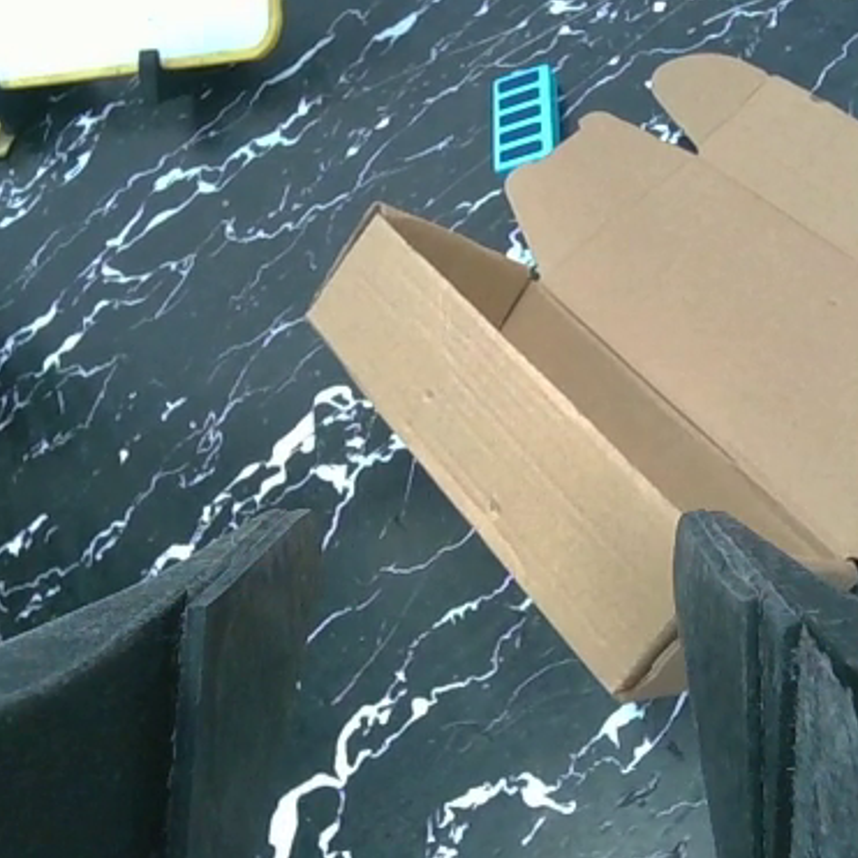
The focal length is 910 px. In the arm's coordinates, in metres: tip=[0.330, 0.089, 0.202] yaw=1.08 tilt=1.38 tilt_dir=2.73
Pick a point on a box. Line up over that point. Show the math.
Box: pixel (785, 327)
Spot straight below the gripper: (641, 659)
Offset right in the picture: about 0.046 m
Offset up in the picture: about 0.140 m
Picture right, in the arm's axes = (cos(yaw), sin(yaw)) = (cos(1.08), sin(1.08)) = (0.471, 0.882)
Picture up, in the arm's axes = (-sin(yaw), cos(yaw)) = (-0.882, 0.471)
Move = offset right * picture right + offset up * picture up = 0.046 * (0.471, 0.882) + 0.140 * (-0.882, 0.471) = (-0.102, 0.107) m
Target = tip + move = (0.330, 0.089) + (-0.102, 0.107) = (0.228, 0.196) m
Distance to move = sqrt((-0.102)^2 + 0.107^2) = 0.148 m
Lined up to begin with (within 0.02 m)? 0.148 >= 0.02, so no
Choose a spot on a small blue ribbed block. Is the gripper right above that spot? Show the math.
Small blue ribbed block: pixel (523, 95)
Spot straight below the gripper: (641, 659)
Offset right in the picture: about -0.054 m
Offset up in the picture: about 0.288 m
Picture right, in the arm's axes = (cos(yaw), sin(yaw)) = (cos(1.08), sin(1.08)) = (0.471, 0.882)
Picture up, in the arm's axes = (-sin(yaw), cos(yaw)) = (-0.882, 0.471)
Move = offset right * picture right + offset up * picture up = -0.054 * (0.471, 0.882) + 0.288 * (-0.882, 0.471) = (-0.279, 0.088) m
Target = tip + move = (0.330, 0.089) + (-0.279, 0.088) = (0.051, 0.177) m
Distance to move = sqrt((-0.279)^2 + 0.088^2) = 0.293 m
Lined up (within 0.02 m)? 0.293 >= 0.02, so no
